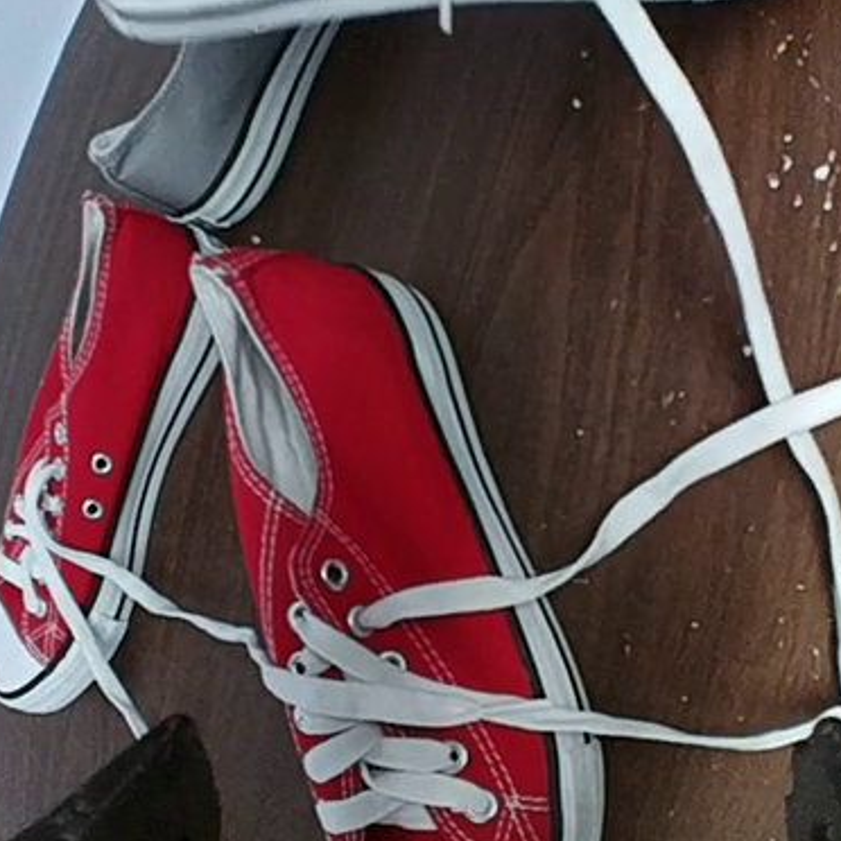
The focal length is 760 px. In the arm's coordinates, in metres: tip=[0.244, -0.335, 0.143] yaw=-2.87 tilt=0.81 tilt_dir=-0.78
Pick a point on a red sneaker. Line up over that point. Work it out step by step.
Red sneaker: pixel (385, 557)
Spot straight below the gripper: (707, 661)
Offset right in the image: about -0.086 m
Offset up in the image: about 0.031 m
Image right, in the arm's axes = (cos(yaw), sin(yaw)) = (cos(-2.87), sin(-2.87)) = (-0.963, -0.268)
Image up, in the arm's axes = (-sin(yaw), cos(yaw)) = (0.268, -0.963)
Move = offset right * image right + offset up * image up = -0.086 * (-0.963, -0.268) + 0.031 * (0.268, -0.963) = (0.091, -0.007) m
New position = tip + move = (0.244, -0.335) + (0.091, -0.007) = (0.335, -0.342) m
Length of the move = sqrt(0.091^2 + (-0.007)^2) = 0.091 m
Lined up before the move (within 0.02 m)? 0.091 >= 0.02, so no
